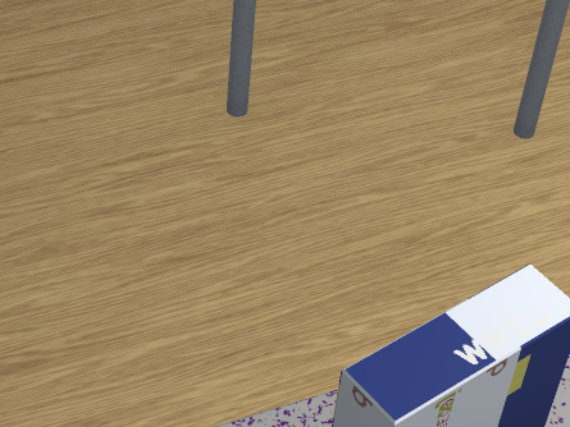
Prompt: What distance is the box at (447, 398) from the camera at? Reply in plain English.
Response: In camera coordinates, the box at (447, 398) has a depth of 48.6 centimeters.

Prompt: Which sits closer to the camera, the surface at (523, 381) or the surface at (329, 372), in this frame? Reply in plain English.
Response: Of the two, the surface at (523, 381) and the surface at (329, 372), the one nearest the camera is the surface at (523, 381).

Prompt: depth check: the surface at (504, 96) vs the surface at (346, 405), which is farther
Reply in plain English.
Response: Between the surface at (346, 405) and the surface at (504, 96), the one that lies farther from the camera is the surface at (504, 96).

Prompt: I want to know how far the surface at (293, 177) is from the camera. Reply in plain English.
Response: The camera sees the surface at (293, 177) at a depth of 187.3 centimeters.

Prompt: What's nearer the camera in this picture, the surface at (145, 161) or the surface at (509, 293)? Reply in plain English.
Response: Looking at the surface at (145, 161) and the surface at (509, 293), what sits nearer the lens is the surface at (509, 293).

